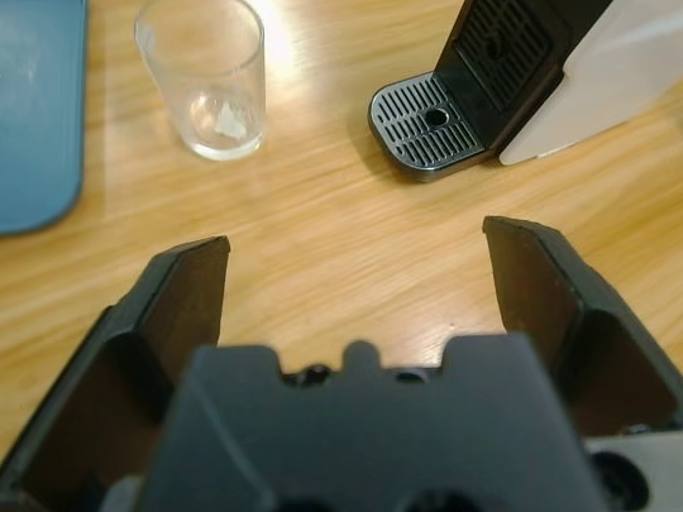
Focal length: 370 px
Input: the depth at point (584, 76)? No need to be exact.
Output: 23 centimeters.
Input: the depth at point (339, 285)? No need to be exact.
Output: 27 centimeters.
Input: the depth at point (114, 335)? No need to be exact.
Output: 7 centimeters.
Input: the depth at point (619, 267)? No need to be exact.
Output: 31 centimeters.
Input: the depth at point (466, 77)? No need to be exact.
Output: 28 centimeters.
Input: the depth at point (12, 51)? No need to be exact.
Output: 29 centimeters.
